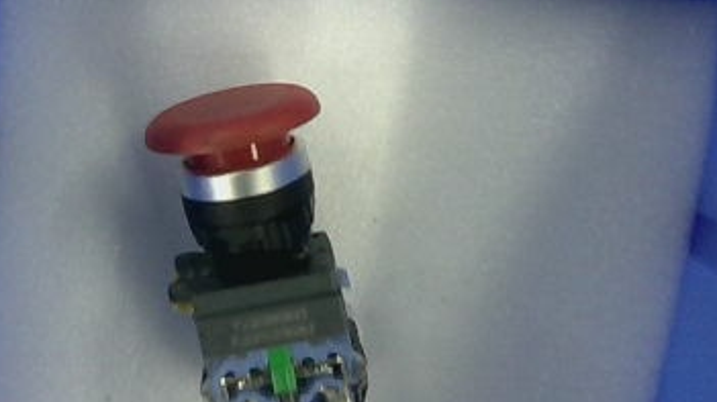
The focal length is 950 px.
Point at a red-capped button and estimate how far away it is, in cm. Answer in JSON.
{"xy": [229, 129], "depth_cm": 19.7}
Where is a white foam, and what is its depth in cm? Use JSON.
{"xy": [507, 137], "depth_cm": 23.4}
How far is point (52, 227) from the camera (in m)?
0.23
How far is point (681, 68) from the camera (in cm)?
23.2
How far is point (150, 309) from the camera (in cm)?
23.5
